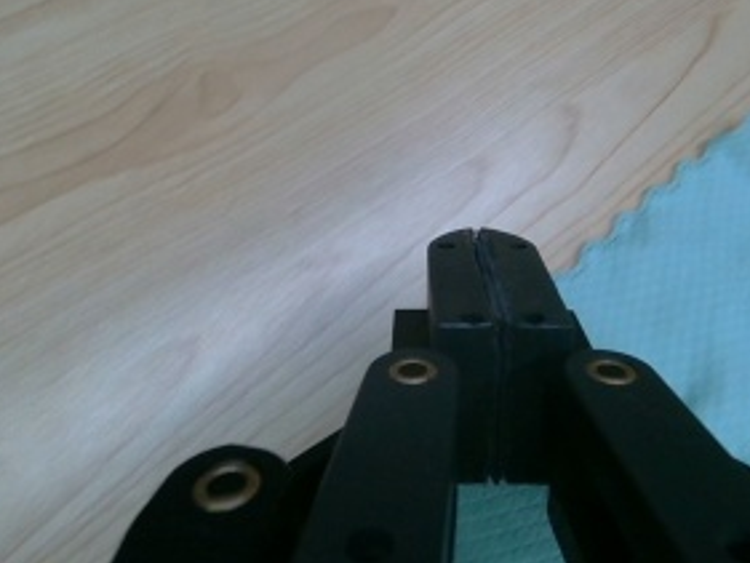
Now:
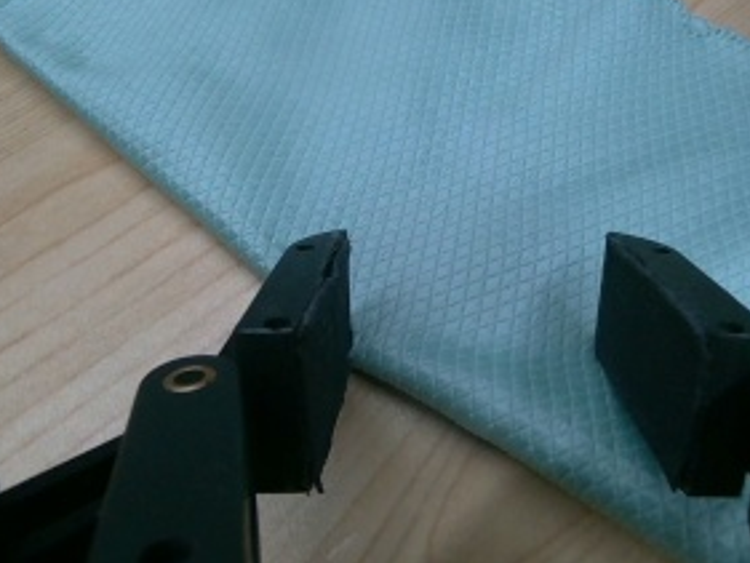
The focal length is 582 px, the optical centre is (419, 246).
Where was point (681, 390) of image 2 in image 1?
on the gripper
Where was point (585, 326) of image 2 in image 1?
out of view
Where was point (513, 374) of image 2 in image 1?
out of view
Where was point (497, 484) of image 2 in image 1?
out of view
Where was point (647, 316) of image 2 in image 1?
on the gripper
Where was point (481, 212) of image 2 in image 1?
out of view
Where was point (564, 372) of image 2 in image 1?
out of view
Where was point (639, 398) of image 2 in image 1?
on the gripper
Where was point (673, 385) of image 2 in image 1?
on the gripper
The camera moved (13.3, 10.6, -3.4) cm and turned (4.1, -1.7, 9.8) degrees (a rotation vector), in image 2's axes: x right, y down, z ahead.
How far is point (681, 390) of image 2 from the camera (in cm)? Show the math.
In image 1: it moves with the camera, so can't triangulate
Depth by eye ≈ 7.1 cm
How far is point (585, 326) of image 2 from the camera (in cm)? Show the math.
In image 1: out of view, so can't triangulate
Depth by eye ≈ 9.6 cm
